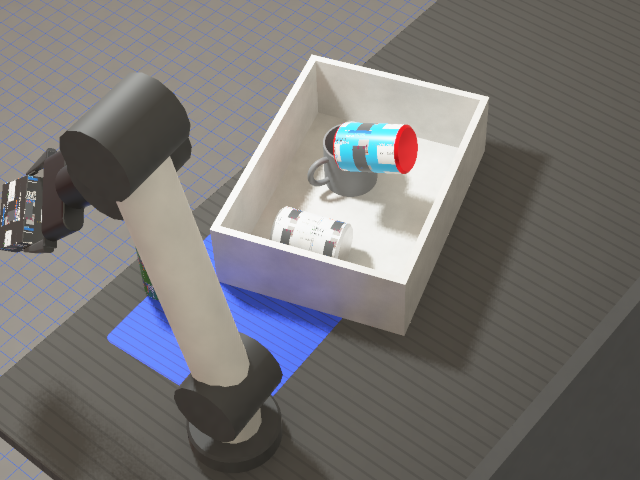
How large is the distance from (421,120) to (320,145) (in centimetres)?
17.1

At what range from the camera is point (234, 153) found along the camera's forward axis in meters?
3.439

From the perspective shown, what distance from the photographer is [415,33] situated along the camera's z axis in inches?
94.42

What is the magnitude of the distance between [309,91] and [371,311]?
16.98 inches

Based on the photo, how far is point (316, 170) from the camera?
2.185 m

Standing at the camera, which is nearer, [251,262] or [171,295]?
[171,295]

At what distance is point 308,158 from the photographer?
2.203 metres

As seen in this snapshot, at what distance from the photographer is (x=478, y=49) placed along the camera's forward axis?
2.365 metres

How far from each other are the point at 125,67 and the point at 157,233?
2.192 meters

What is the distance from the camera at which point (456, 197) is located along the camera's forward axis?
2073mm

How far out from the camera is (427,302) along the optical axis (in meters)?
2.006

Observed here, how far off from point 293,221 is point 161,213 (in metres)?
0.504

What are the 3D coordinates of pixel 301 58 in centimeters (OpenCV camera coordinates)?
(-5.0, -49.4, 366.3)

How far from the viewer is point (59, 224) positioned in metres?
1.665

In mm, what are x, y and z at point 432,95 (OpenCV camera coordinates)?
(179, -230, 2141)

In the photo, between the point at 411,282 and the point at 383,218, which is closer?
the point at 411,282

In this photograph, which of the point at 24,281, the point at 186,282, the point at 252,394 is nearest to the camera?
the point at 186,282
